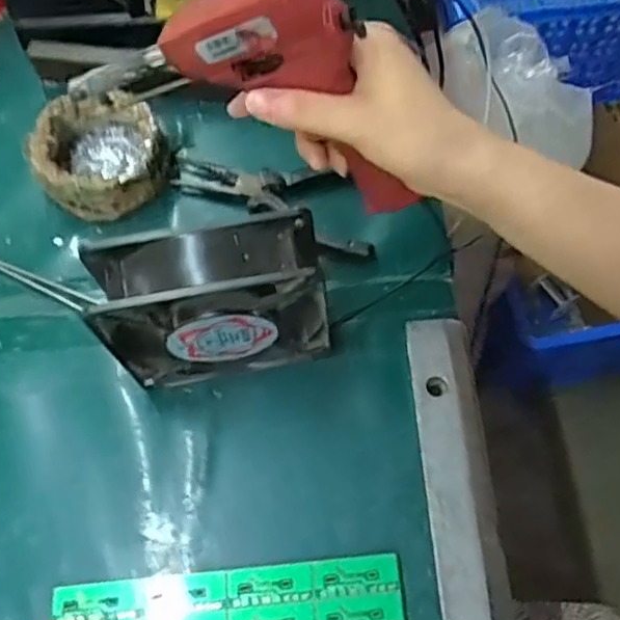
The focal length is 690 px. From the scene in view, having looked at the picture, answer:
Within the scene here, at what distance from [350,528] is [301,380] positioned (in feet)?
0.310

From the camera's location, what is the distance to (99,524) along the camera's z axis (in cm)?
41.1

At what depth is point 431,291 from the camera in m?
0.464

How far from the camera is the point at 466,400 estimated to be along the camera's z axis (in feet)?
1.374

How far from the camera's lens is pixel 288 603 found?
38.2 cm

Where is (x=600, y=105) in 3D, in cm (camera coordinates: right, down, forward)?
(45.8, -32.2, 106.6)

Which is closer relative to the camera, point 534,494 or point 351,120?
point 351,120

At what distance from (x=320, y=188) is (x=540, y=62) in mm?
547

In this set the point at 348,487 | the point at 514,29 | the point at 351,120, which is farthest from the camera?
the point at 514,29

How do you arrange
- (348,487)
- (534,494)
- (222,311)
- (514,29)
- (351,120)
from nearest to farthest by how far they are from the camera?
(351,120) < (222,311) < (348,487) < (514,29) < (534,494)

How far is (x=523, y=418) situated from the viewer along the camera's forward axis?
40.46 inches

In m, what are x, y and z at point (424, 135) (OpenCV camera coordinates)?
(0.055, -0.084, 0.331)

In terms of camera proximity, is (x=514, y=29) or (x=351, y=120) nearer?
(x=351, y=120)

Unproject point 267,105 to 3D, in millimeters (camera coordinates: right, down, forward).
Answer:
(-20, -100, 340)

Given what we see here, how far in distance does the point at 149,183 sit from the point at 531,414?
740mm

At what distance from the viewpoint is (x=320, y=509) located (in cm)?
40.9

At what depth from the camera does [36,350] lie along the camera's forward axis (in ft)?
1.490

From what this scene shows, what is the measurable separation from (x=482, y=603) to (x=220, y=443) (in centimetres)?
17.7

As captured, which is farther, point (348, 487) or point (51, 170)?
point (51, 170)

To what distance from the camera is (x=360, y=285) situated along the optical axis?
1.522ft

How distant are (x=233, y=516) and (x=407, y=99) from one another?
0.255 metres

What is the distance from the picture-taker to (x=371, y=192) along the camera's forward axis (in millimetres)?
400
